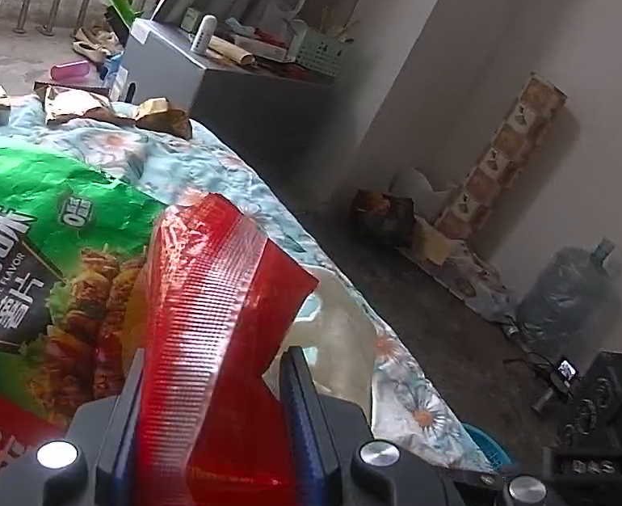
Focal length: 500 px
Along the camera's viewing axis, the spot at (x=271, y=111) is 1.4 m out.
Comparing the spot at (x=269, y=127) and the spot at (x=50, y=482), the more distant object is the spot at (x=269, y=127).
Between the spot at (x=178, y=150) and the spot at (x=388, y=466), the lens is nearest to the spot at (x=388, y=466).
